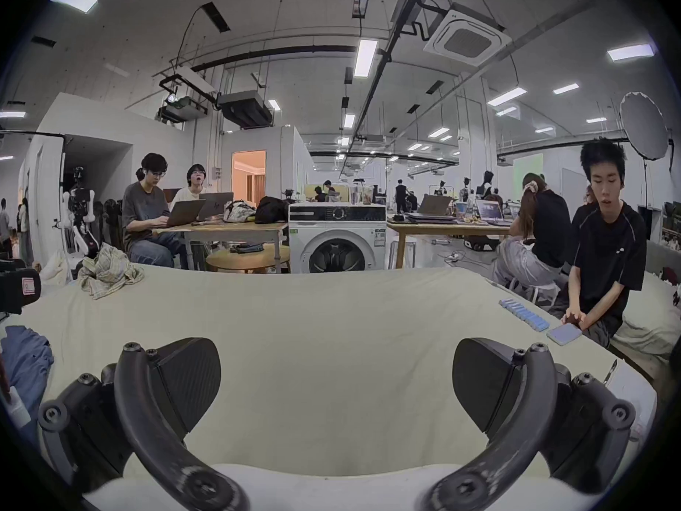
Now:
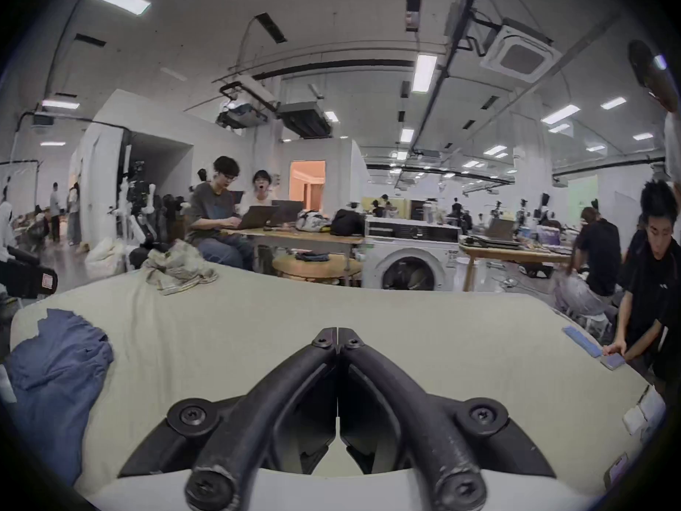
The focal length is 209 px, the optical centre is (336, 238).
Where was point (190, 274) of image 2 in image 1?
[115, 276]
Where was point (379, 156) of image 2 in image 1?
[323, 143]
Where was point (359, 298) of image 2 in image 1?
[272, 285]
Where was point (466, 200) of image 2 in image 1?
[411, 182]
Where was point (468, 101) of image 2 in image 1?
[412, 86]
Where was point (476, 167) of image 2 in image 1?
[421, 150]
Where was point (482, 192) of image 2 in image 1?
[428, 173]
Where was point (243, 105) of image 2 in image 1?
[182, 98]
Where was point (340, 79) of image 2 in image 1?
[282, 67]
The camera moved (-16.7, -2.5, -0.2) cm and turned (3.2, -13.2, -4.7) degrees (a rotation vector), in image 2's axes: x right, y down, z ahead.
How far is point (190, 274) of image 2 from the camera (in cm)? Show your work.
In image 1: (115, 276)
Lens distortion: too large to triangulate
Depth ≈ 68.6 cm
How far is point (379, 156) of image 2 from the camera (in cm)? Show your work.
In image 1: (323, 143)
Lens distortion: small
Without the rotation = (323, 143) rotated by (-3.2, 13.2, 4.7) degrees = (379, 157)
Parallax in y = 157 - 156 = 1 px, too small to triangulate
Depth ≈ 728.2 cm
